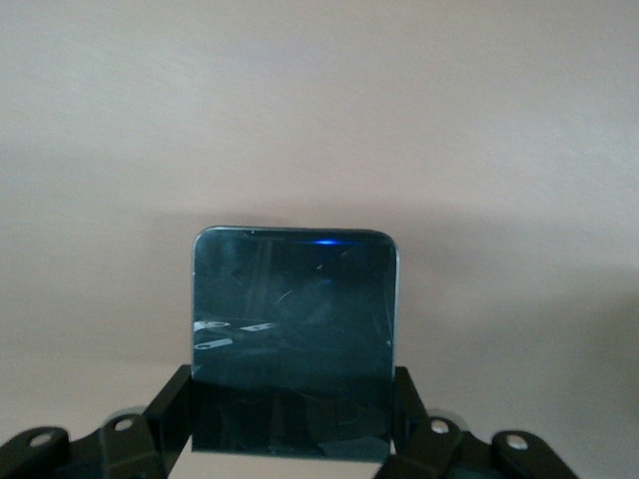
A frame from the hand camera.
how far away is the phone @ (296, 304) from the camera in this shot
(Unit: millimetres)
Answer: 147 millimetres
narrower than 40 millimetres, the phone @ (296, 304)?
Answer: No
